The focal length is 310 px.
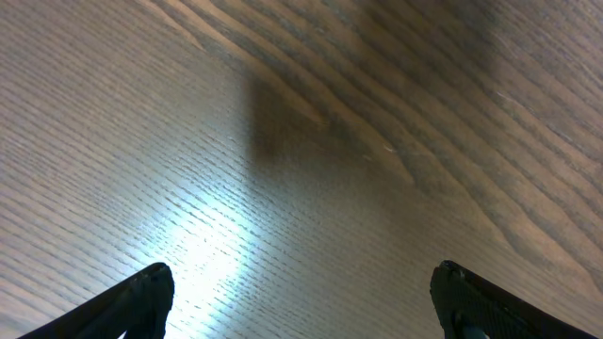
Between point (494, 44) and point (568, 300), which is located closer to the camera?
point (494, 44)

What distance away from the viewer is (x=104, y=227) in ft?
0.552

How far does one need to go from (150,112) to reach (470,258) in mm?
203

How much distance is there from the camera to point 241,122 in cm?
16.5

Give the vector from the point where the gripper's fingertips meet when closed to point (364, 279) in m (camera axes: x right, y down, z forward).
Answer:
(0.037, 0.032, 0.088)

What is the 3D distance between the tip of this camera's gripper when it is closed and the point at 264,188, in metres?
0.082

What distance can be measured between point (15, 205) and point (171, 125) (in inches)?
3.76

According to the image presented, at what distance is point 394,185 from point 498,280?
0.305 ft

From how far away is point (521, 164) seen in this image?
179 mm

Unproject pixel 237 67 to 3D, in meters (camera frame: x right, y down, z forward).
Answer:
(-0.035, -0.054, 0.160)

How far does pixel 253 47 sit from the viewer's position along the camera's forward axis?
159mm

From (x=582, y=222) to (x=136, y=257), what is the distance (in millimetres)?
268

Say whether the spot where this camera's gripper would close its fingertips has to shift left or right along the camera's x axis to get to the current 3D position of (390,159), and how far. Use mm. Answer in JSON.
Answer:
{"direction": "right", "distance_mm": 50}

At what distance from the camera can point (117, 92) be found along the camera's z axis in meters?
0.159

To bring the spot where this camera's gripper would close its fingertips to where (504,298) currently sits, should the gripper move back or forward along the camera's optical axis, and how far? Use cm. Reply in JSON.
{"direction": "back", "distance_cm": 2.7}

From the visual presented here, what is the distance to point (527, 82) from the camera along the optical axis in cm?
17.2

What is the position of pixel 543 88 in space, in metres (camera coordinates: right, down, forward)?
(0.136, -0.047, 0.173)

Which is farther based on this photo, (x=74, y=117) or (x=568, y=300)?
(x=568, y=300)

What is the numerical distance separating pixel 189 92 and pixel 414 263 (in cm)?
16.1

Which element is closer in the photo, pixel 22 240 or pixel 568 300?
pixel 22 240

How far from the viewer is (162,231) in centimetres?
17.1

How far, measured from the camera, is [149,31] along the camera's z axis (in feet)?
0.509

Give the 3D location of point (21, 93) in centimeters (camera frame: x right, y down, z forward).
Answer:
(-14.5, -3.9, 15.6)

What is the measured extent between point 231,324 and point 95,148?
12.6cm

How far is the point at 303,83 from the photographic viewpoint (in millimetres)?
164
